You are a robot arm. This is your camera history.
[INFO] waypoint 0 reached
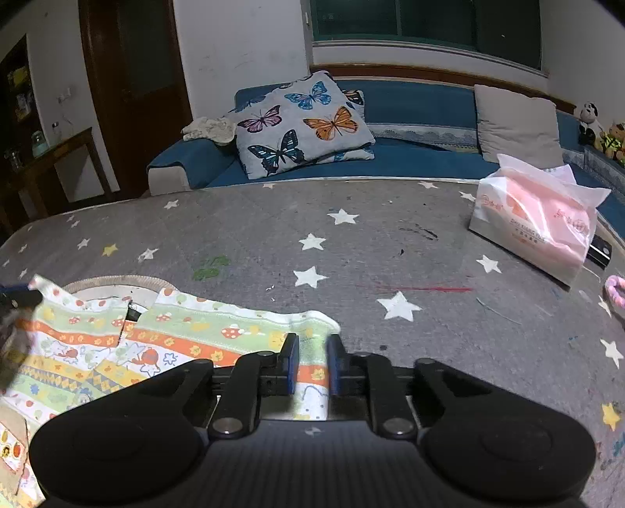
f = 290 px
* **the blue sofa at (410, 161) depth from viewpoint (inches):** 48.3
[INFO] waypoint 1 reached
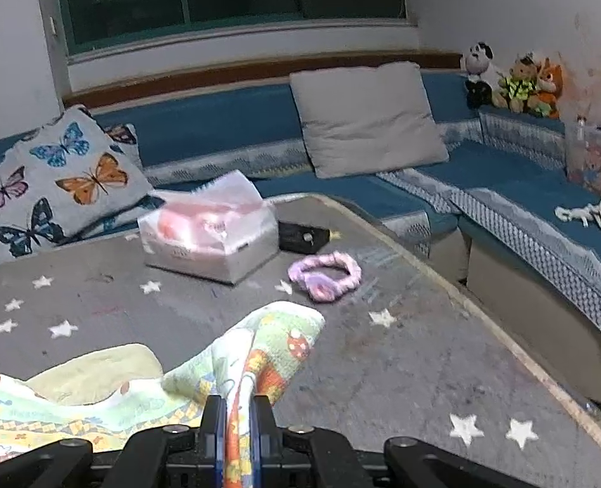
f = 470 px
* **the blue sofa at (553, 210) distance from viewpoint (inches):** 52.7
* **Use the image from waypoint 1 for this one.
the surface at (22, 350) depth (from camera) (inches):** 14.0
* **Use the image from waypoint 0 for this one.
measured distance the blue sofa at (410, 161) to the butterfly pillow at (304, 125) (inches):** 20.1
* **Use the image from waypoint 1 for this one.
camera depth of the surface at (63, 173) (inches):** 56.3
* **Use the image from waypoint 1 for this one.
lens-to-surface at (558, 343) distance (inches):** 43.8
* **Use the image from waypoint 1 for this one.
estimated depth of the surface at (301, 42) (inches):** 97.3
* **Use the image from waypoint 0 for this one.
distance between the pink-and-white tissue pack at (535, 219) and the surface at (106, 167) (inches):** 105.2
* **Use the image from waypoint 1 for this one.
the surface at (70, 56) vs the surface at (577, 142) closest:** surface at (577, 142)
